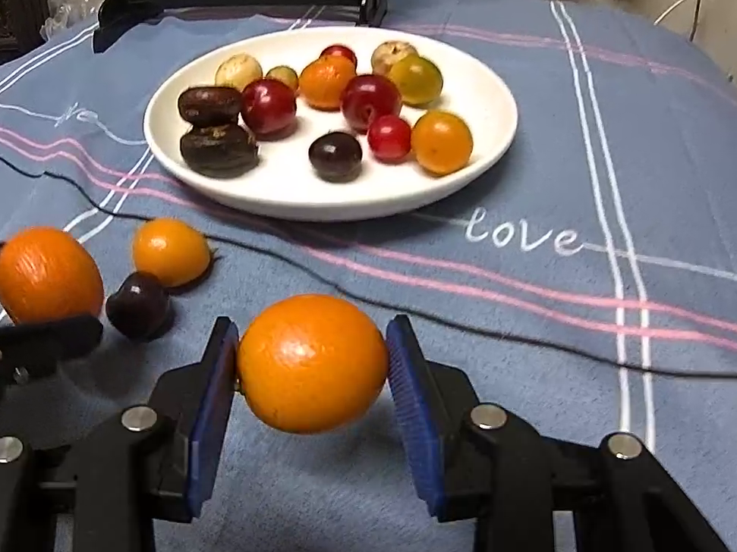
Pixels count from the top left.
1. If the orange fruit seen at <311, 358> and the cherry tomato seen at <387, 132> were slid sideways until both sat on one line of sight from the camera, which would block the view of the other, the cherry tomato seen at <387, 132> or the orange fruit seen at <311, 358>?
The orange fruit.
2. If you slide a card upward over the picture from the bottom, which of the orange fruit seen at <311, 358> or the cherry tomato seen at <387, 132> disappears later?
The cherry tomato.
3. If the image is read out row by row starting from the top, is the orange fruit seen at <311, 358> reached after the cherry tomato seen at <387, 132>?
Yes.
